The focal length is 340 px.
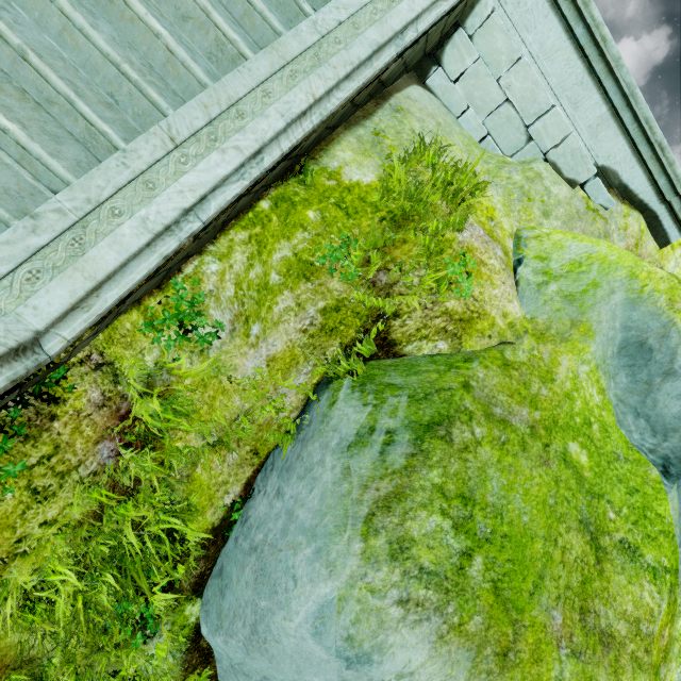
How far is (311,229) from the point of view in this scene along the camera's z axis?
3.29 meters

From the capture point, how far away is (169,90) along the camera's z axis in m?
2.48

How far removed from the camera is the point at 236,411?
3221 mm

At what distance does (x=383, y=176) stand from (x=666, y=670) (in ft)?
17.2

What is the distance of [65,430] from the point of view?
2.29 meters

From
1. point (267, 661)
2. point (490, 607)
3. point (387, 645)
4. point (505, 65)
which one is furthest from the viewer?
point (505, 65)

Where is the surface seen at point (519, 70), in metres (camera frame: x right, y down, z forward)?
(2.53, -3.80, 4.80)

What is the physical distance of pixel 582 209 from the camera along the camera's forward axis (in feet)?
17.5

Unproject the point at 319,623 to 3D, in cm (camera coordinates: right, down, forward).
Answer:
(-14, 194, 233)

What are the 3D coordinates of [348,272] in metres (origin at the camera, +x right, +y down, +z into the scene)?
(0.08, -0.66, 3.32)

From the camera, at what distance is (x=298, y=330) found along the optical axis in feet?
11.0

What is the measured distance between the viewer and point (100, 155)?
7.59ft

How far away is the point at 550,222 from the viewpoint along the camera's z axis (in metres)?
5.05

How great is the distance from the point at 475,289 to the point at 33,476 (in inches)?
158

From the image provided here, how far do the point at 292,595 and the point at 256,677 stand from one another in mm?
1169

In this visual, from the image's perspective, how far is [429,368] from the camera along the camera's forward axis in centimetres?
331

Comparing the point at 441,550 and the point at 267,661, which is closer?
the point at 441,550

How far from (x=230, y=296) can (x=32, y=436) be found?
164 centimetres

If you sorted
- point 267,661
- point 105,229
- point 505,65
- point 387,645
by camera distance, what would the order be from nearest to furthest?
point 105,229, point 387,645, point 267,661, point 505,65

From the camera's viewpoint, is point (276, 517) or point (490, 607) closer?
point (490, 607)

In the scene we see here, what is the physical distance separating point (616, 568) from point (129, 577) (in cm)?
410

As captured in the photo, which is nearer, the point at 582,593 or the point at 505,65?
the point at 582,593

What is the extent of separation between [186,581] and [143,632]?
1.51 feet
